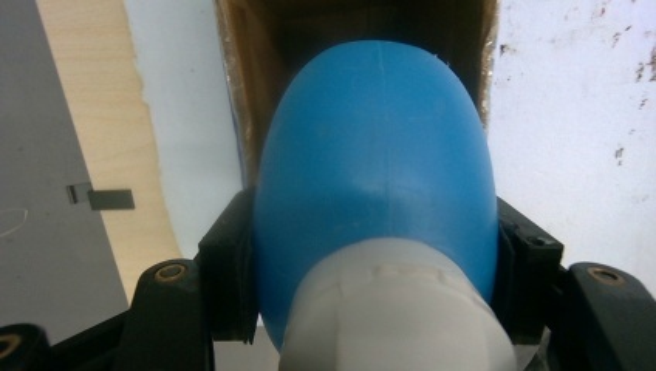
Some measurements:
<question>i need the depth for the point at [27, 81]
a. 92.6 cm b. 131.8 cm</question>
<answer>a.</answer>
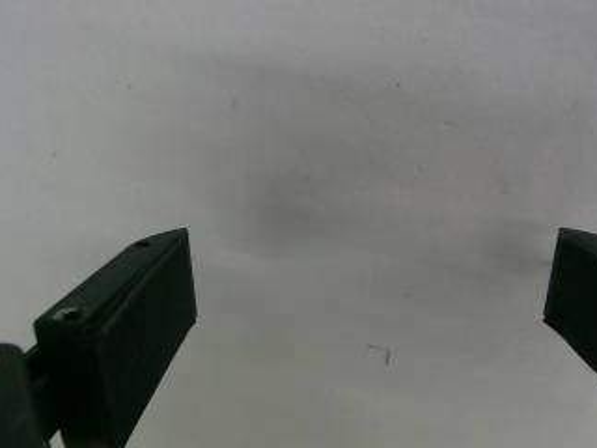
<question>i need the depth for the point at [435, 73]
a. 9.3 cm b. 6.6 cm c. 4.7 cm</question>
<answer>a.</answer>
